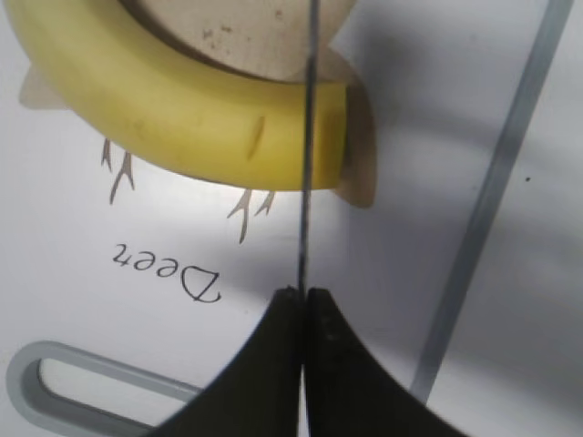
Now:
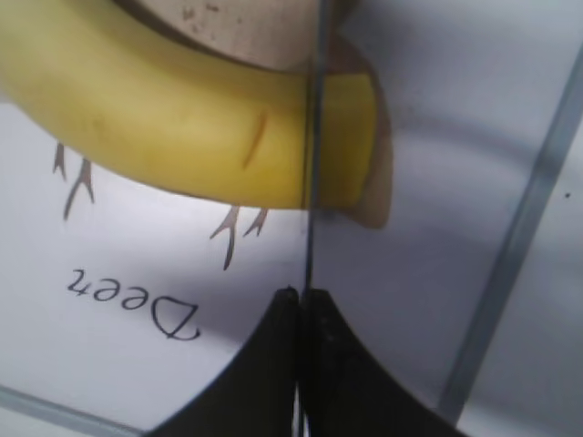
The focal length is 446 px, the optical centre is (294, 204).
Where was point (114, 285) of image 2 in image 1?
[150, 257]
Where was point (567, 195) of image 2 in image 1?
[528, 179]
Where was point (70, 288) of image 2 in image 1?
[115, 259]
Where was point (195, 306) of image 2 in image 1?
[216, 274]
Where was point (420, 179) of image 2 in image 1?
[400, 166]
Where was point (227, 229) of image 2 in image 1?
[241, 210]
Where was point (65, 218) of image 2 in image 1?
[110, 203]
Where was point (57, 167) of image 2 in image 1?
[104, 160]
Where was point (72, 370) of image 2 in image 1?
[117, 328]
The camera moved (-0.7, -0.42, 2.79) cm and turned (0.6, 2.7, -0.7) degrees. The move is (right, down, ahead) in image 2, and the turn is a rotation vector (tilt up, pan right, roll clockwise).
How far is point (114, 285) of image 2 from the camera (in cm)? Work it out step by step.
Same point in image 1: (150, 257)
Lens distortion: small
Without the rotation = (150, 257) rotated by (-0.6, -2.7, 0.7) degrees = (126, 261)
Disparity in y = 261 − 285 = -24 px
Pixels from centre = 261 − 204 = 57 px
Depth = (focal length × move down − pixels from centre × move ahead) ÷ disparity = (446 × (-0.42) − 57 × 2.79) ÷ (-24) = (-187.32 − 159.03) ÷ (-24) = -346.35 ÷ (-24) = 14.4 cm
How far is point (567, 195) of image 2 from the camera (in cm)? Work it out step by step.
Same point in image 1: (528, 179)
Lens distortion: small
Without the rotation = (528, 179) rotated by (-0.6, -2.7, 0.7) degrees = (502, 187)
Disparity in x = 502 − 567 = -65 px
Pixels from centre = 502 − 294 = 208 px
Depth = (focal length × move right − pixels from centre × move ahead) ÷ disparity = (446 × (-0.7) − 208 × 2.79) ÷ (-65) = (-312.2 − 580.32) ÷ (-65) = -892.52 ÷ (-65) = 13.7 cm
